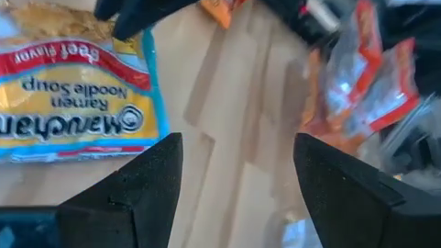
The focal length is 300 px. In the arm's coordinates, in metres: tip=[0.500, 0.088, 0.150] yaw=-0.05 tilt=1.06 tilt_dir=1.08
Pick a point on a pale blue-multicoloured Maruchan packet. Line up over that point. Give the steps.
Pale blue-multicoloured Maruchan packet: at (54, 95)
Where the gripper would land: (99, 210)
Gap right in the picture ≈ -0.055 m
Gap up in the picture ≈ 0.054 m
Picture right, in the arm's axes = (cos(yaw), sin(yaw)) = (cos(-0.05), sin(-0.05)) = (0.999, -0.050)
Picture up, in the arm's axes = (-sin(yaw), cos(yaw)) = (0.050, 0.999)
Move = gap right × picture right + gap up × picture up = -0.055 × (0.999, -0.050) + 0.054 × (0.050, 0.999) = (-0.052, 0.057) m
Target = tip + move = (0.500, 0.088) + (-0.052, 0.057) = (0.448, 0.145) m
Distance to move = √((-0.052)² + 0.057²) = 0.077 m
Lined up to begin with (within 0.02 m)? 0.077 ≥ 0.02, so no
